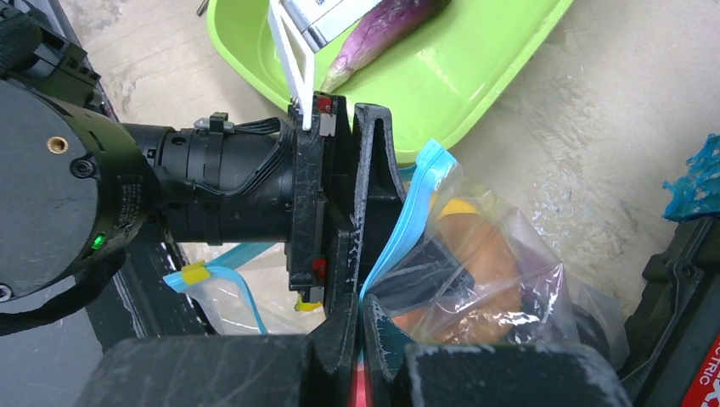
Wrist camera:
farther item, the spot at pixel 548,69 vs the spot at pixel 115,48 = the spot at pixel 115,48
camera-to-spot at pixel 626,206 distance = 31.7 cm
the spot at pixel 205,114-the spot at pixel 694,385 closer to camera = the spot at pixel 694,385
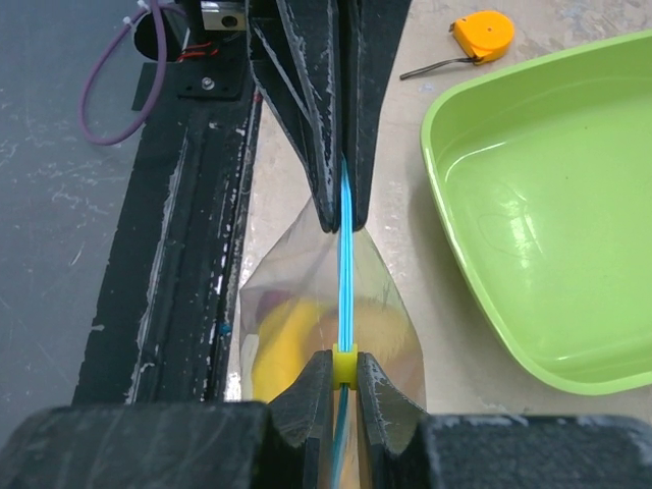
farther item, the spot at pixel 375,37 vs the spot at pixel 454,75 = the spot at pixel 454,75
camera-to-spot at pixel 414,256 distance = 41.5 cm
